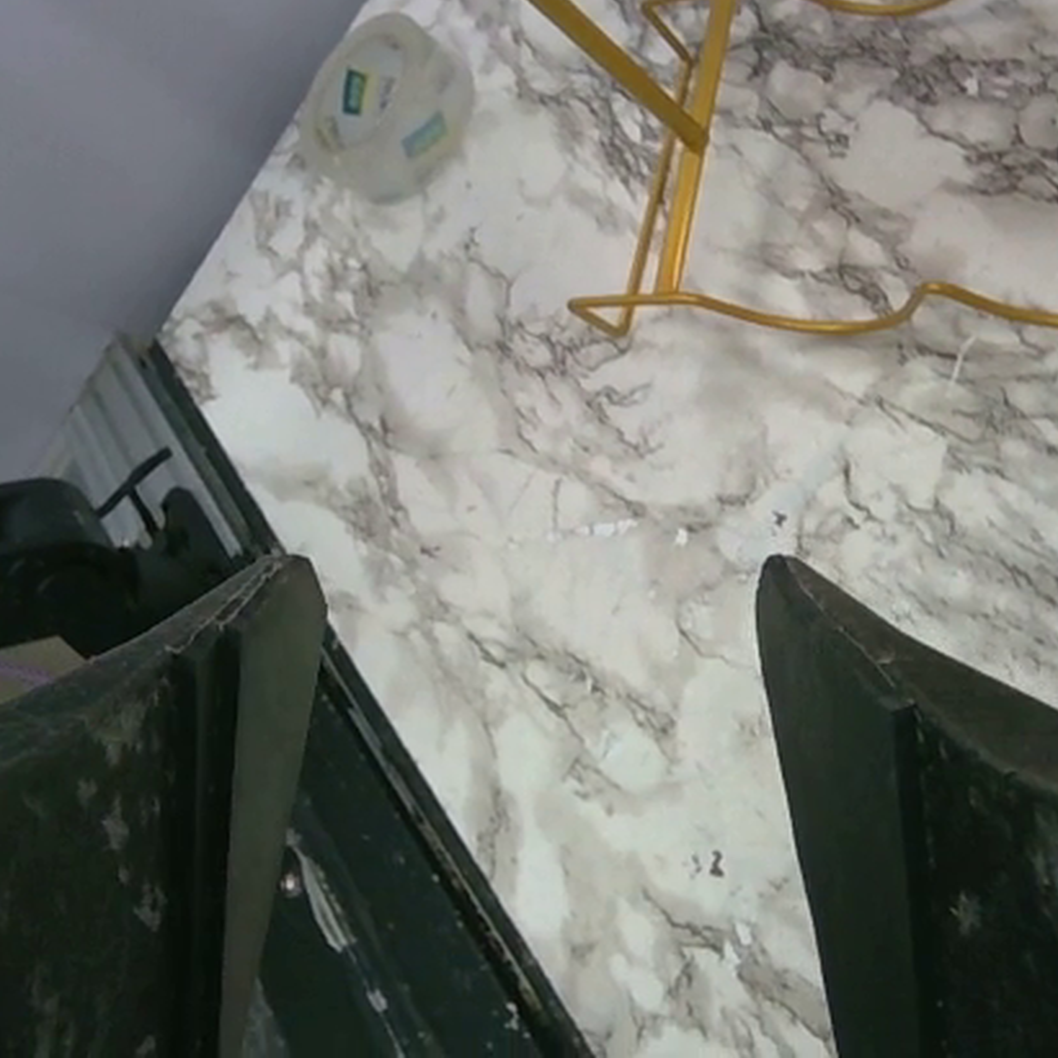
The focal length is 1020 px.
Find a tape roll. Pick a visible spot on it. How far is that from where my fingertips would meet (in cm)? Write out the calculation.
Where the fingertips would meet: pixel (533, 578), depth ~ 14.9 cm
Tape roll: pixel (385, 117), depth ~ 59.8 cm
Ahead = object depth - fingertip depth = 59.8 - 14.9 = 44.9 cm
Right of the fingertips ~ -10.5 cm
Down from the fingertips ~ -21.4 cm
Distance = sqrt(ahead**2 + right**2 + down**2) = sqrt(44.9**2 + (-10.5)**2 + (-21.4)**2) = 50.8 cm
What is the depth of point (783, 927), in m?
0.369
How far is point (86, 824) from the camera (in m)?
0.077
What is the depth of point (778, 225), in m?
0.455
